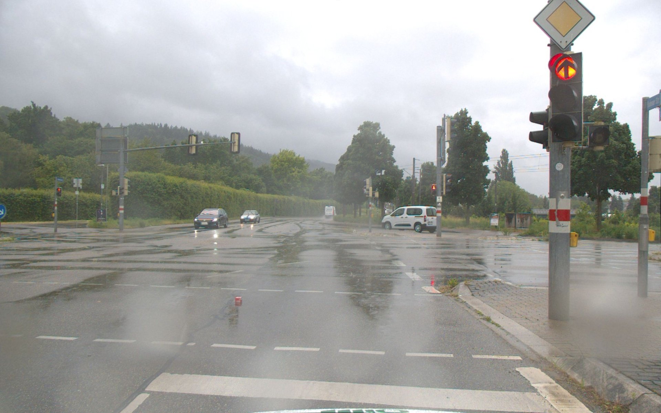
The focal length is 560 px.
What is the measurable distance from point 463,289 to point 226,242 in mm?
15455

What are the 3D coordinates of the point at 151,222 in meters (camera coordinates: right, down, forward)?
(-14.14, 1.43, 42.67)

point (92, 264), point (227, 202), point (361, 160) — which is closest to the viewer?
point (92, 264)

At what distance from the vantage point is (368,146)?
52.7 m

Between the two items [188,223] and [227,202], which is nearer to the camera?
[188,223]

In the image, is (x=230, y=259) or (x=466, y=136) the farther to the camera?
(x=466, y=136)

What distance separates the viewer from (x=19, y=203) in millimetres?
46708

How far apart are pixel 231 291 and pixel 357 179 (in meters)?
43.8

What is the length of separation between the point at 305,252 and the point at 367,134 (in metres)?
34.9

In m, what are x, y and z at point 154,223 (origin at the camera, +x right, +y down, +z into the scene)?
(-13.91, 1.51, 42.60)

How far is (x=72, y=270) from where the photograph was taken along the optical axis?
12.8m

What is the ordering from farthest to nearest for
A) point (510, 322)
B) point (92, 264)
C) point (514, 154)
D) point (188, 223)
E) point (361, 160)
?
point (361, 160) > point (188, 223) > point (92, 264) > point (514, 154) > point (510, 322)

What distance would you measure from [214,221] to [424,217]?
15.5 m

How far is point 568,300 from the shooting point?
358 inches

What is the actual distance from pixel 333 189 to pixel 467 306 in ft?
220

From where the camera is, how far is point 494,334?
6.74 meters

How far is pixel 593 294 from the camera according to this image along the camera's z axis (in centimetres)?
1000

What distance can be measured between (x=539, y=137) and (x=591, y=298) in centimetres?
334

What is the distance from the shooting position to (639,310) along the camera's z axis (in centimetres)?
837

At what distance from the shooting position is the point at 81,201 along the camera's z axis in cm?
5429

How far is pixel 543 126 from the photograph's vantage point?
7.87 m

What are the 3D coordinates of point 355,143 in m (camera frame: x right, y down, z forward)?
(1.87, -5.49, 53.84)

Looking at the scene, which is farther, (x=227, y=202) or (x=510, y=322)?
(x=227, y=202)
